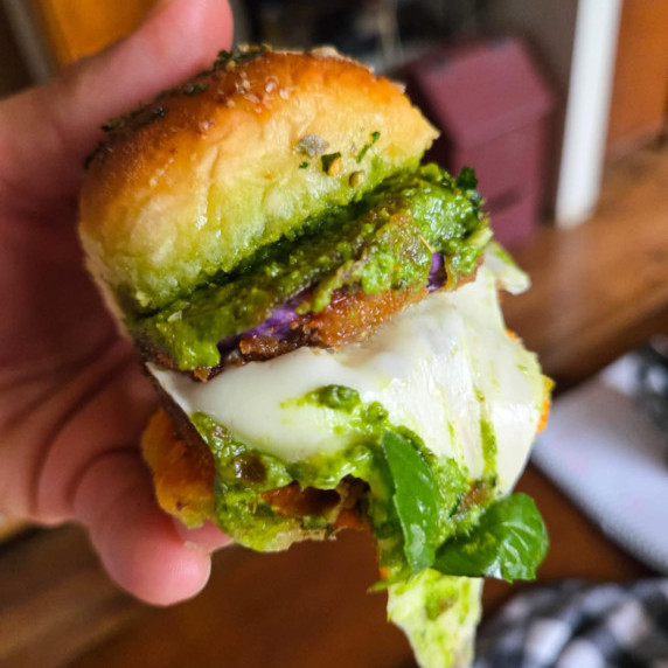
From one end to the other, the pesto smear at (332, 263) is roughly 6.3 cm.
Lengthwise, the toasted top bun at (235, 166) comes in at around 6.0 cm.
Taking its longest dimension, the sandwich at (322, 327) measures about 11.4 cm.
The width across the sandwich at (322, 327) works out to 7.0 cm.
